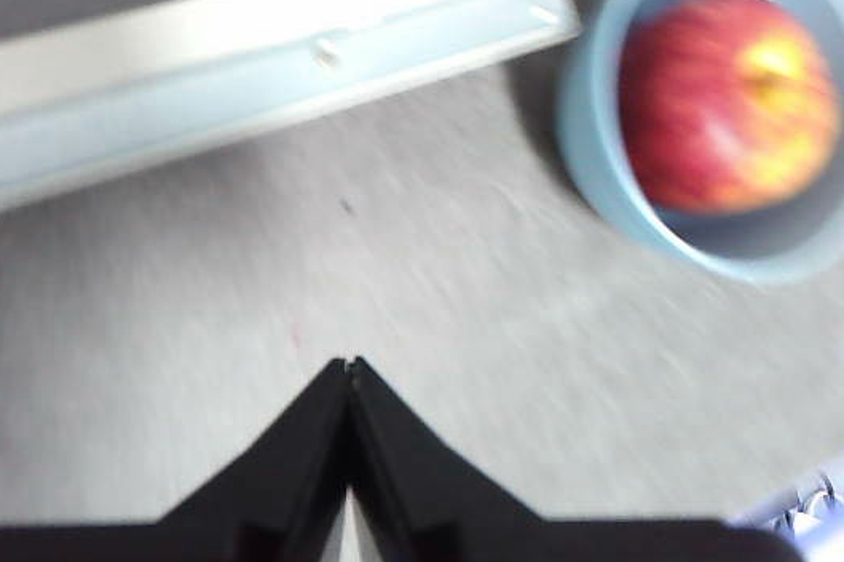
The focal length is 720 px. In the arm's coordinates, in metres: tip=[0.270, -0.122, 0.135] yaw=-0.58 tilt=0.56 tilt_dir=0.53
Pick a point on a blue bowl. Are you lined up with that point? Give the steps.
Blue bowl: pixel (784, 241)
Spot straight below the gripper: (250, 372)
Offset right in the picture: about 0.180 m
Offset up in the picture: about 0.043 m
Picture right, in the arm's axes = (cos(yaw), sin(yaw)) = (cos(-0.58), sin(-0.58)) = (0.836, -0.548)
Picture up, in the arm's axes = (-sin(yaw), cos(yaw)) = (0.548, 0.836)
Move = offset right * picture right + offset up * picture up = 0.180 * (0.836, -0.548) + 0.043 * (0.548, 0.836) = (0.174, -0.063) m
Goal = tip + move = (0.270, -0.122) + (0.174, -0.063) = (0.444, -0.185) m
Distance to move = sqrt(0.174^2 + (-0.063)^2) = 0.185 m
Lined up (within 0.02 m)? 0.185 >= 0.02, so no
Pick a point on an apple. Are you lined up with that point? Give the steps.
Apple: pixel (729, 112)
Spot straight below the gripper: (250, 372)
Offset right in the picture: about 0.147 m
Offset up in the picture: about 0.083 m
Picture right, in the arm's axes = (cos(yaw), sin(yaw)) = (cos(-0.58), sin(-0.58)) = (0.836, -0.548)
Picture up, in the arm's axes = (-sin(yaw), cos(yaw)) = (0.548, 0.836)
Move = offset right * picture right + offset up * picture up = 0.147 * (0.836, -0.548) + 0.083 * (0.548, 0.836) = (0.168, -0.011) m
Goal = tip + move = (0.270, -0.122) + (0.168, -0.011) = (0.438, -0.133) m
Distance to move = sqrt(0.168^2 + (-0.011)^2) = 0.168 m
Lined up (within 0.02 m)? 0.168 >= 0.02, so no
